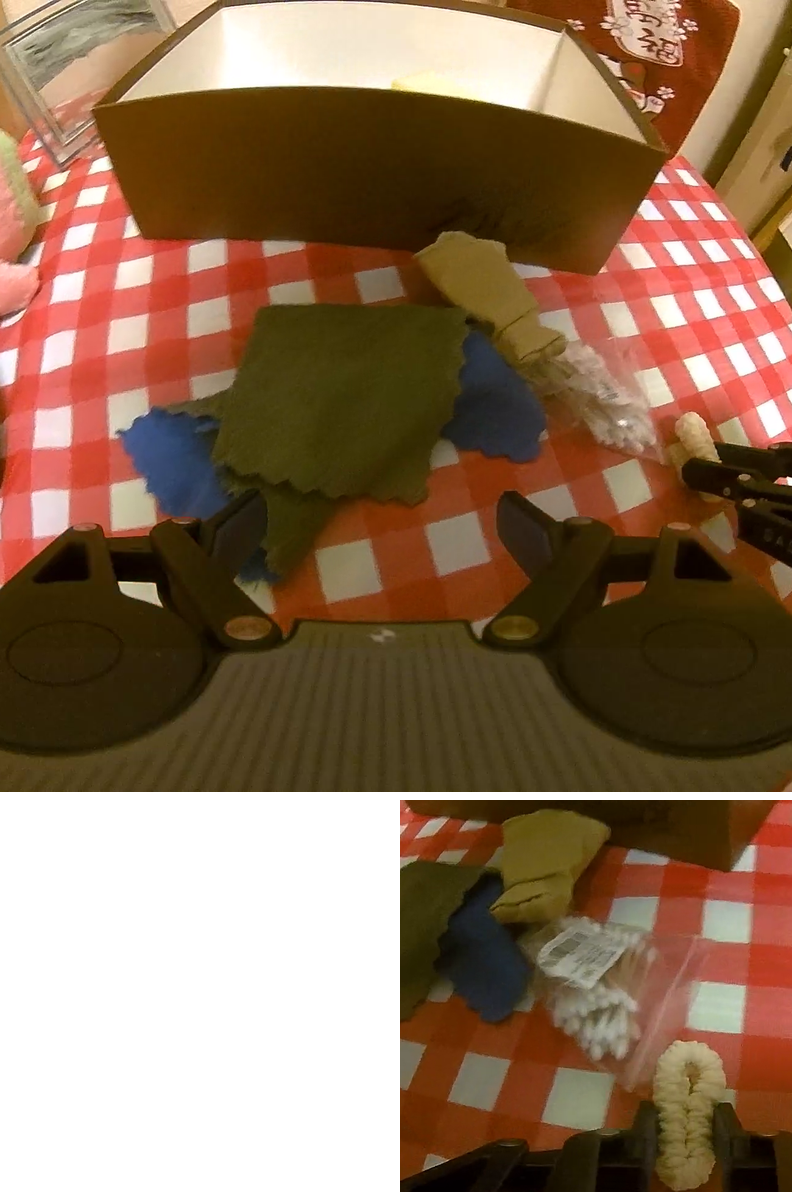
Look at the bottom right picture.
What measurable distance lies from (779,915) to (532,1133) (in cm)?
17.0

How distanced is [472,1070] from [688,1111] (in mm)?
124

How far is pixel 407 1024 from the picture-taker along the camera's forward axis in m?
0.245

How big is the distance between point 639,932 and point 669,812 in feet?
0.239

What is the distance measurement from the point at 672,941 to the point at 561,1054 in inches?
3.29

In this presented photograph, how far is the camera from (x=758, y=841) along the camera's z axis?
0.861 ft

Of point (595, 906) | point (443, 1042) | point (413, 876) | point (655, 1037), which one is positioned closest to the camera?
point (655, 1037)

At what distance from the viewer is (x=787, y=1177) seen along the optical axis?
7.1cm

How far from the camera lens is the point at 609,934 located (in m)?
0.229

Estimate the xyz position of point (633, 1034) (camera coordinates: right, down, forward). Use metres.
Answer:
(0.016, 0.017, 0.193)

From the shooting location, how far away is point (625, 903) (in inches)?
10.07

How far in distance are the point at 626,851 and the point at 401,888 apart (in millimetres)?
155

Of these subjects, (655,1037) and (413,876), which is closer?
(655,1037)

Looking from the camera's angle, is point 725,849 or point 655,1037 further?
point 725,849

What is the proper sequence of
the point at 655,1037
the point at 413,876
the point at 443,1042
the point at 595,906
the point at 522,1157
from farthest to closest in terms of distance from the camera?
the point at 413,876
the point at 595,906
the point at 443,1042
the point at 655,1037
the point at 522,1157

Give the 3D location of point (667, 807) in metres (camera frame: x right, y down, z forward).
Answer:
(0.037, -0.108, 0.236)

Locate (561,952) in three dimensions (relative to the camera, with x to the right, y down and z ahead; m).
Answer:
(-0.016, -0.019, 0.202)

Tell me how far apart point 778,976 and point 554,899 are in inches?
4.69

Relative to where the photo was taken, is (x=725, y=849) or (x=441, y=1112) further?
(x=725, y=849)

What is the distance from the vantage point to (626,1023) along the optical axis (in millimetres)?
190

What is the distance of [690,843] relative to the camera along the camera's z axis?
249 millimetres

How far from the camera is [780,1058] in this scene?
179mm

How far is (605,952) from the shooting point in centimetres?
21.4
